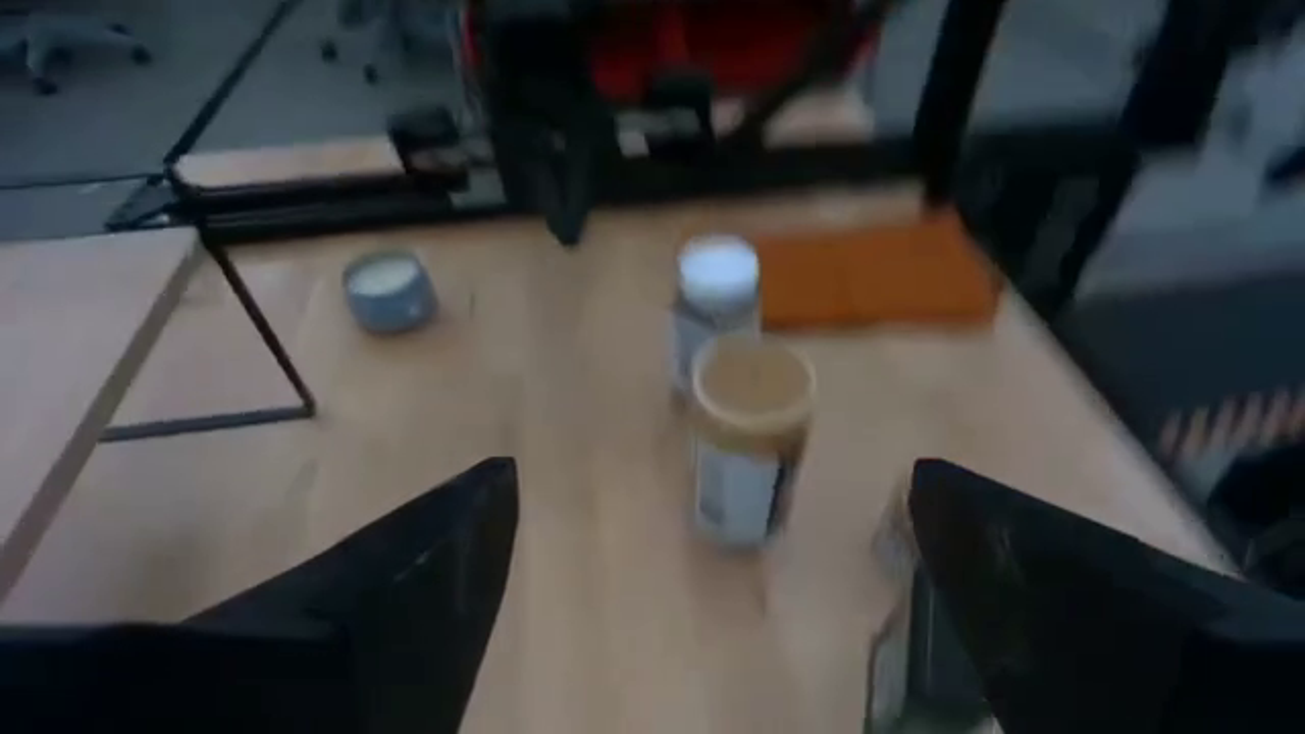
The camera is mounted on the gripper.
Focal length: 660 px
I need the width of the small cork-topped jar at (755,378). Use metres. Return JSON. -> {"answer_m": 0.051}
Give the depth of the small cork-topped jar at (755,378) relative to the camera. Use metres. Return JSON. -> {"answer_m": 0.313}
